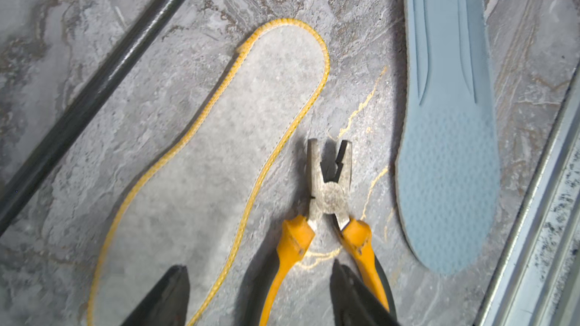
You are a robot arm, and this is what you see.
is the yellow-handled pliers at pixel <330, 193> farther than 20 centimetres from the gripper fingertips, measured straight-line? (Y/N)
N

If the gripper moves to the left, does it get farther from the insole at pixel <446, 165>? (Y/N)
Y

Would the gripper fingertips overshoot the insole at pixel <446, 165> given a forward move of 7 centimetres? (Y/N)
N

